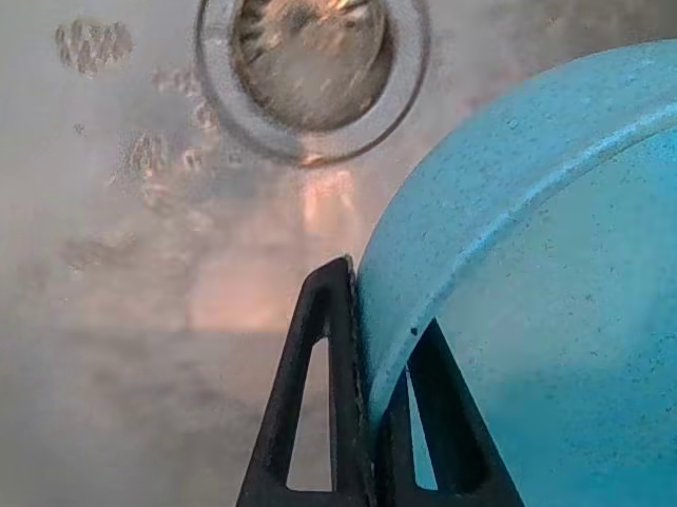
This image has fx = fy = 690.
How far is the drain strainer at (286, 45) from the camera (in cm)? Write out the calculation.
Actual span ≈ 12.2 cm
Edges: (198, 45), (426, 45)
Span in pixels = 426 - 198 = 228 px
Depth = focal length * actual span / span in pixels = 690 * 12.2 / 228 = 36.9 cm
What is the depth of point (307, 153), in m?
0.373
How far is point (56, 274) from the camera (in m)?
0.355
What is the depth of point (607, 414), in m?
0.169
